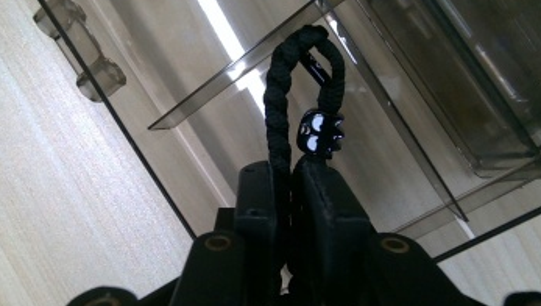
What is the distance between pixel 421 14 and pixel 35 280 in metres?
0.191

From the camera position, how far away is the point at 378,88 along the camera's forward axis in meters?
0.139

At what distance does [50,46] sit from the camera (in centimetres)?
13.5

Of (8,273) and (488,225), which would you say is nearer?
(488,225)

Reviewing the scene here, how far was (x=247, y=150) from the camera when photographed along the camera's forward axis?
13.7cm

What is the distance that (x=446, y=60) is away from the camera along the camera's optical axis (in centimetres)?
13.9

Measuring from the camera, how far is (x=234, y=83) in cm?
13.7

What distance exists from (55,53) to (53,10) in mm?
44

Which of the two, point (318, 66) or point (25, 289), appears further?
point (25, 289)

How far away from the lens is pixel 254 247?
0.234ft

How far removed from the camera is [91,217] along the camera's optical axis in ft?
0.442

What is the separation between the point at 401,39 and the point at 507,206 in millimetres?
73

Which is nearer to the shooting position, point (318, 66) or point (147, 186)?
point (318, 66)

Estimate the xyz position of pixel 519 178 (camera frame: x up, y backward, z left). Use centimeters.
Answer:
(-0.8, -10.8, -7.6)

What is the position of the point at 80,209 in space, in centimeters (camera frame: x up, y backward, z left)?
(-2.3, -13.5, 7.9)

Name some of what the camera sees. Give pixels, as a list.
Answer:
- black braided cord (279, 94)

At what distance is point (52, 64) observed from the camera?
13.5 centimetres
